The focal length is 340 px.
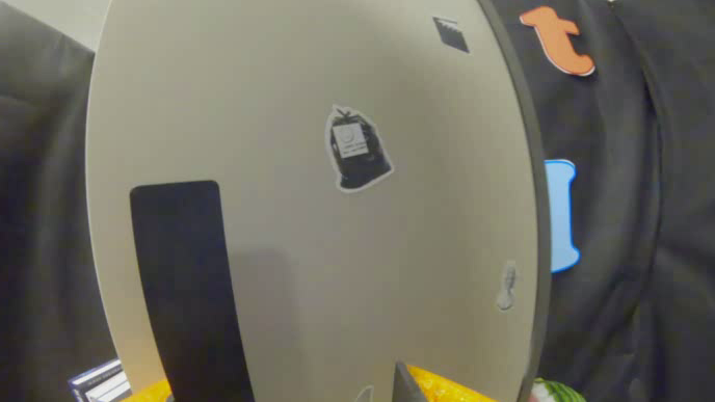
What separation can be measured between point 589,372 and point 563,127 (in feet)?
2.356

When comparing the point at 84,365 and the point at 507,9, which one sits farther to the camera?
the point at 507,9

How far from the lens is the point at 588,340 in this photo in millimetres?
656

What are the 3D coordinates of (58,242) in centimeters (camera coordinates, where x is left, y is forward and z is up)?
(64.0, 52.2, -8.2)

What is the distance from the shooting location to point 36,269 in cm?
46.2

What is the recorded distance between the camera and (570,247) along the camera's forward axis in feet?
2.236

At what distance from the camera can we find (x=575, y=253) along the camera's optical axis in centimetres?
68.2

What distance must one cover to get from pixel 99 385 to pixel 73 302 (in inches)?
10.28

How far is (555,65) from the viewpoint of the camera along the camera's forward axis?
2.189ft

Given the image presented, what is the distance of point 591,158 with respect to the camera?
665 mm

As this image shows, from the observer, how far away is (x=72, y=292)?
523 mm

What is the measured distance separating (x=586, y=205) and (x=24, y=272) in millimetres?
1260

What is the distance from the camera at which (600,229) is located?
66.4 cm

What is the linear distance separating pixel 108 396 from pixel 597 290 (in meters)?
1.051

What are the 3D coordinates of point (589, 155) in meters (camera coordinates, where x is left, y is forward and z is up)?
(-0.553, 0.666, 0.140)

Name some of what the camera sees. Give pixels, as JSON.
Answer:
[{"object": "shoe cabinet door", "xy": [318, 265]}]

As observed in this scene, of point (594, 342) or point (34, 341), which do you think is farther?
point (594, 342)
